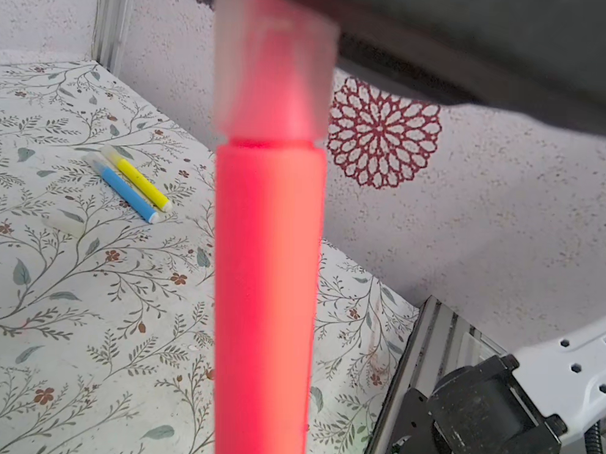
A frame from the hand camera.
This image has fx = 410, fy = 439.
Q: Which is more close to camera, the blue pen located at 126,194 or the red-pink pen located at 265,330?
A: the red-pink pen
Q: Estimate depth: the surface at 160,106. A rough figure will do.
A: 788 mm
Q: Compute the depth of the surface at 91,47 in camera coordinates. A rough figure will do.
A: 763 mm
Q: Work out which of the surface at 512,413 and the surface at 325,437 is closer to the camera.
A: the surface at 512,413
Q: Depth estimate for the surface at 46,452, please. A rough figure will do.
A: 271 mm
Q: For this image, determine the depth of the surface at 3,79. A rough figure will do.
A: 571 mm
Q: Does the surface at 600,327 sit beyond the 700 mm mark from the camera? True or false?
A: false
